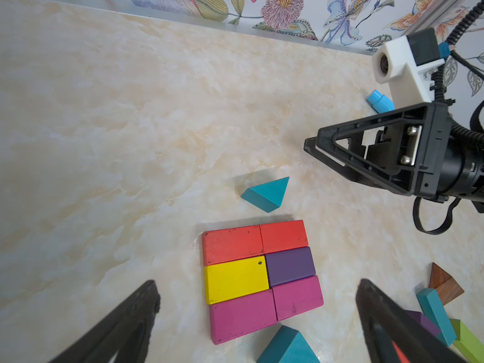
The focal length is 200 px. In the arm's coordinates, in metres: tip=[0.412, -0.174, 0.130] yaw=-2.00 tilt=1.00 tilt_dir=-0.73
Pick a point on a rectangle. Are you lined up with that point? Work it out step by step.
Rectangle: at (239, 276)
Going straight down, the gripper lands at: (209, 289)
Error right in the image: about 0.027 m
Error up in the image: about 0.011 m
Image right, in the arm's axes = (cos(yaw), sin(yaw)) = (cos(-2.00), sin(-2.00)) = (-0.416, -0.909)
Image up, in the arm's axes = (-sin(yaw), cos(yaw)) = (0.909, -0.416)
Move = error right * image right + error up * image up = 0.027 * (-0.416, -0.909) + 0.011 * (0.909, -0.416) = (-0.001, -0.029) m
Goal = tip + move = (0.412, -0.174) + (-0.001, -0.029) = (0.411, -0.203) m
Length of the move = sqrt((-0.001)^2 + (-0.029)^2) = 0.029 m
Lined up (within 0.02 m)? 0.029 >= 0.02, so no
